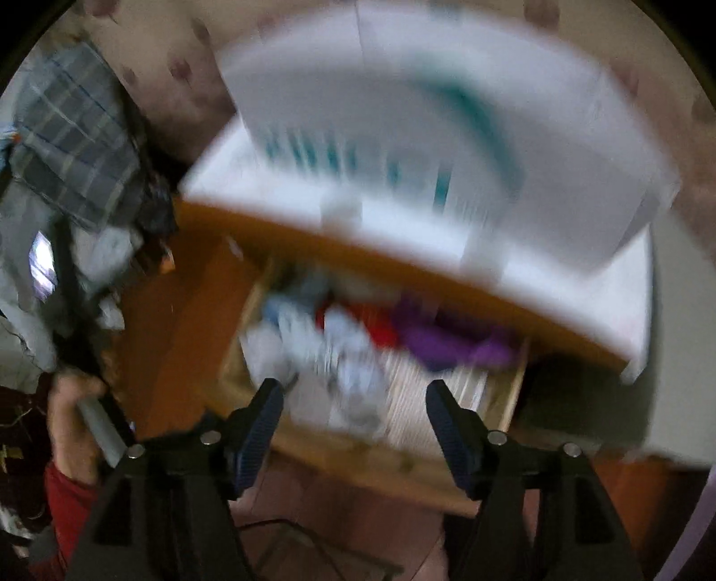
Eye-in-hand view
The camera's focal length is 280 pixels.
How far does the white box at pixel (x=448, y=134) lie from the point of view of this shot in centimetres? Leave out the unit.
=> 11.2
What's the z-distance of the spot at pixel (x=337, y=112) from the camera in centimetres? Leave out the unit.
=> 12.9
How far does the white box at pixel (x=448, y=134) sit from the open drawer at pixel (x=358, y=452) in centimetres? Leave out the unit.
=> 30.5
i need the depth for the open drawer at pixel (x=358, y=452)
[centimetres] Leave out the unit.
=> 28.2
